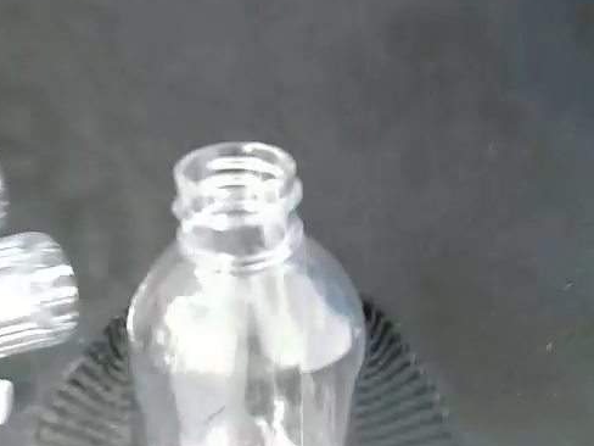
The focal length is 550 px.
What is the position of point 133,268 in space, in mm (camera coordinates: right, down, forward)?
(-67, 19, 222)

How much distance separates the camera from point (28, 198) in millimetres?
211

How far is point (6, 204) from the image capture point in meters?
0.210

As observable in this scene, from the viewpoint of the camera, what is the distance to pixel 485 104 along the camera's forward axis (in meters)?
0.222

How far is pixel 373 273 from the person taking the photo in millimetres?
233

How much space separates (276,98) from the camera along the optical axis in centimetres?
21.2

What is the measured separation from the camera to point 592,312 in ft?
0.813

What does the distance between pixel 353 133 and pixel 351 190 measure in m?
0.023

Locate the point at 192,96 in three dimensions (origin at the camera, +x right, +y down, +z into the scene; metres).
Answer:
(-0.039, -0.048, 0.209)

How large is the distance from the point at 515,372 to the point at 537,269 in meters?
0.048

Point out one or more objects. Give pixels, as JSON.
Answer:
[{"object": "clear bottle", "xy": [241, 312]}]

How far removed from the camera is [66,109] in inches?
8.09

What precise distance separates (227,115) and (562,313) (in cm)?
16.8

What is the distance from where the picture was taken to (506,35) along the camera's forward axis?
0.711 ft

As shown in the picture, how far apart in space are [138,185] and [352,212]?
8.6 cm
